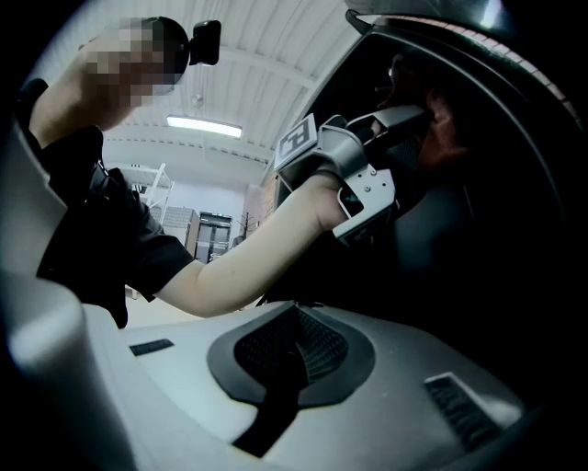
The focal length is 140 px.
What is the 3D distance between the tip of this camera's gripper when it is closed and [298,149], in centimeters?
14.3

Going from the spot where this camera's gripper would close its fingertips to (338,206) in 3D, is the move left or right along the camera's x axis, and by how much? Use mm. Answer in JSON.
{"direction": "right", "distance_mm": 51}

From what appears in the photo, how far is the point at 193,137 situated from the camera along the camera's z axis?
76.22 inches

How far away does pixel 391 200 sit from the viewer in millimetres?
95

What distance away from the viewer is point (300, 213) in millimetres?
151

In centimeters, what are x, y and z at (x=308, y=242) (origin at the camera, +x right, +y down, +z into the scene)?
(1.6, 1.0, 15.9)

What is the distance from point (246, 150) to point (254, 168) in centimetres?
43.9

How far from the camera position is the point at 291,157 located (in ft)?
0.453

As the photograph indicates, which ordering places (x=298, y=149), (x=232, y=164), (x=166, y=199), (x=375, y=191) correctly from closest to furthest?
(x=375, y=191) → (x=298, y=149) → (x=166, y=199) → (x=232, y=164)

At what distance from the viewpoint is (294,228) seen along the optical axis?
154mm

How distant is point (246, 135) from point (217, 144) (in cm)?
64.2

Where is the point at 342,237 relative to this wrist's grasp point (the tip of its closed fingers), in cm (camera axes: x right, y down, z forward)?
(4.6, -4.9, 0.4)

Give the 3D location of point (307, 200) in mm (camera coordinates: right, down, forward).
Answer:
(14, -36, 148)

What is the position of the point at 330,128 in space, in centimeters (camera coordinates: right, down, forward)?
(3.4, -10.0, 11.1)

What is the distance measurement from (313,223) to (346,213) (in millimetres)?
40

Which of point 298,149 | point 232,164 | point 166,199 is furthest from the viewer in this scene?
point 232,164

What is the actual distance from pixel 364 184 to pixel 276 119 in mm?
2440

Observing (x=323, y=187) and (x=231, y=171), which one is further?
(x=231, y=171)

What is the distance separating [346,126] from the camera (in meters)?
0.116

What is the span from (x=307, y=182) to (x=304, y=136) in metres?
0.051

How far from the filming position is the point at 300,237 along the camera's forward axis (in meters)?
0.155

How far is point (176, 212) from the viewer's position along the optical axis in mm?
2587

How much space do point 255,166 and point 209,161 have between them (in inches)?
38.88

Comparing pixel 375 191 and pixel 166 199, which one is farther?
pixel 166 199

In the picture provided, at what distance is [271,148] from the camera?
2.421 meters
